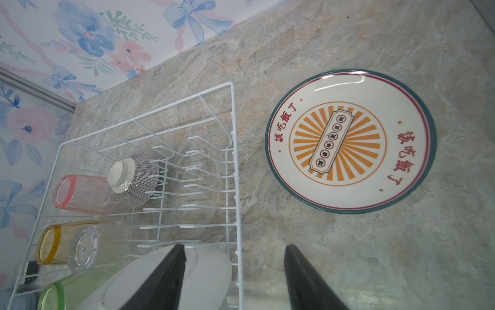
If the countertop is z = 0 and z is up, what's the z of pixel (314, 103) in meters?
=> 0.019 m
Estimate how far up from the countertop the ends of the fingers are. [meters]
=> 0.197 m
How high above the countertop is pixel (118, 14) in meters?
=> 0.134 m
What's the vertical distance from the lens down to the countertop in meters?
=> 0.293 m
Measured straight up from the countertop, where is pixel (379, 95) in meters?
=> 0.026 m
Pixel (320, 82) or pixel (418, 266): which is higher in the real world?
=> pixel (320, 82)
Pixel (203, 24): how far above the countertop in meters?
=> 0.023 m
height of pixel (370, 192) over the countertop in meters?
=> 0.027 m
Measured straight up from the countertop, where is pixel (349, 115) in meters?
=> 0.018 m
